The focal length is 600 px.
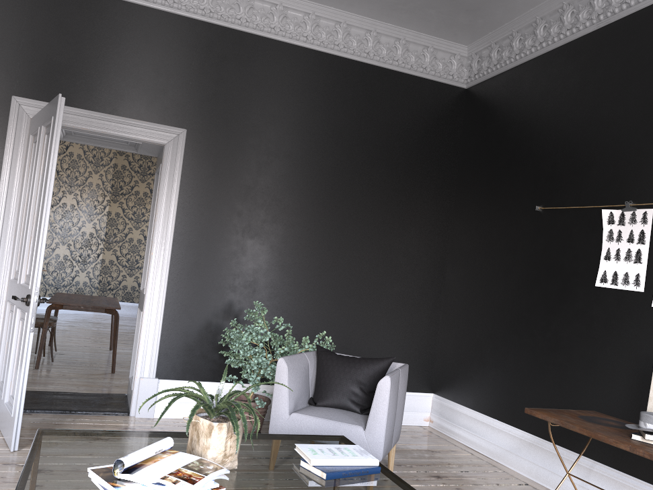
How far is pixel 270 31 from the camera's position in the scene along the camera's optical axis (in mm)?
5535

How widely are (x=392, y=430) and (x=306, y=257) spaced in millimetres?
2188

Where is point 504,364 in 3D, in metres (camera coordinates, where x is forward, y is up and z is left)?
(5.15, -1.03, -1.54)

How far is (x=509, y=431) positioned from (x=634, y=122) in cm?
259

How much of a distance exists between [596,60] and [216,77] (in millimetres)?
3154

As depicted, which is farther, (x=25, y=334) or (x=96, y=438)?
(x=25, y=334)

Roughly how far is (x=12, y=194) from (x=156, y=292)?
1.38 meters

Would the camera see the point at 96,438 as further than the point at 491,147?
No

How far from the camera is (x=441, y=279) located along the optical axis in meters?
6.19

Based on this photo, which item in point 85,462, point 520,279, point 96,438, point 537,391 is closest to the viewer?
point 85,462

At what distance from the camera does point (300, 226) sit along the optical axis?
5.65 metres

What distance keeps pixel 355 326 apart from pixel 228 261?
141 centimetres

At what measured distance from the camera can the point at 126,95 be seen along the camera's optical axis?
201 inches

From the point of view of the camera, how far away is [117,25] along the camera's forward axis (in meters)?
5.10

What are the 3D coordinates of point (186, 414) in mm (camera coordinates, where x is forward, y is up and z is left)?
(5203, -1494, 1231)

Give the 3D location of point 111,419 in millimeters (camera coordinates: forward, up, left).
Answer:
(4890, -1446, 1783)

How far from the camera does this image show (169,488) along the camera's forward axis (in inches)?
72.6

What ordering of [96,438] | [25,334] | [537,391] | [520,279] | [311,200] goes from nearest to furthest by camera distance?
[96,438] < [25,334] < [537,391] < [520,279] < [311,200]

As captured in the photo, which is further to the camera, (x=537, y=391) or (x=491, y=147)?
(x=491, y=147)

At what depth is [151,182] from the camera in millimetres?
13901

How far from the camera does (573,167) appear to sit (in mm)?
4712

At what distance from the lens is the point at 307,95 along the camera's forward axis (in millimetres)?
5695

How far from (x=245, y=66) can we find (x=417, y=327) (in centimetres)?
304
